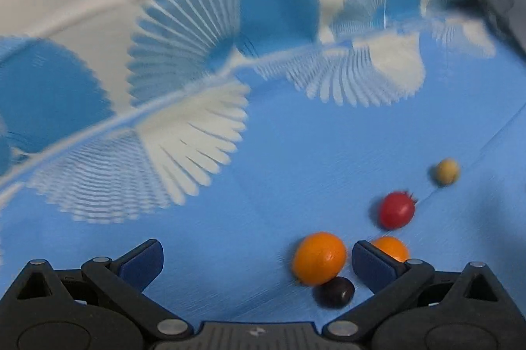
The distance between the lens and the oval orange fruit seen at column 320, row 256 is 19.2 centimetres.
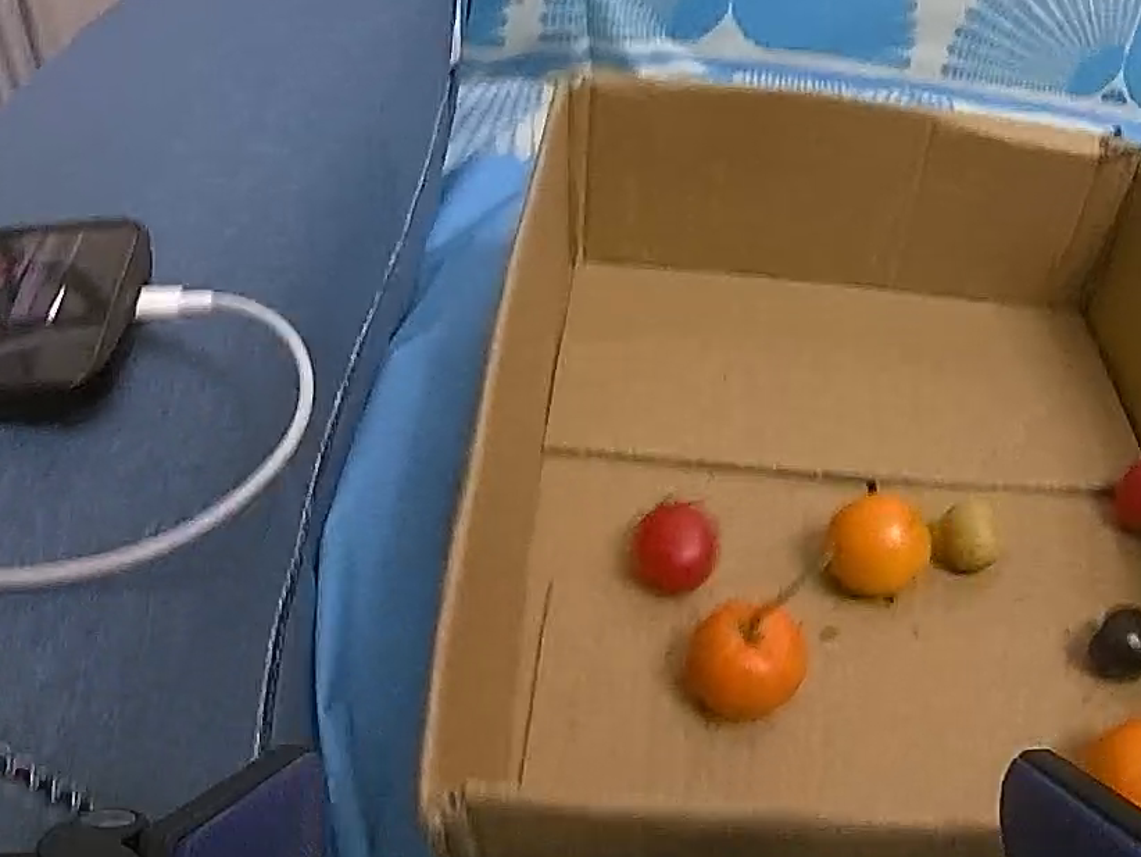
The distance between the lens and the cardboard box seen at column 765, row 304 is 49.5 centimetres.
